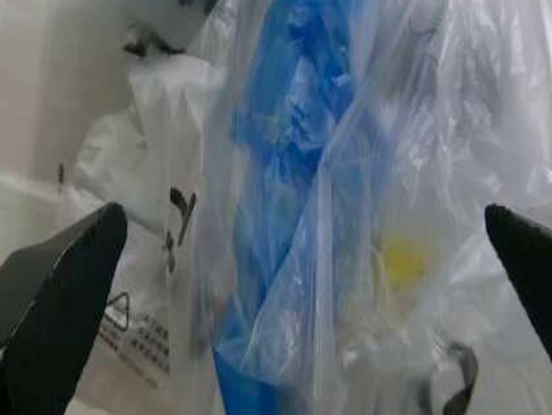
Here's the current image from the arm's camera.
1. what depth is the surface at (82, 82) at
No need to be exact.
Looks like 24 centimeters.
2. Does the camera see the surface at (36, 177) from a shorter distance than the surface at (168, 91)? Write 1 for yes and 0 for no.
0
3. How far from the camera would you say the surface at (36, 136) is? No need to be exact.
The depth is 25 centimeters.
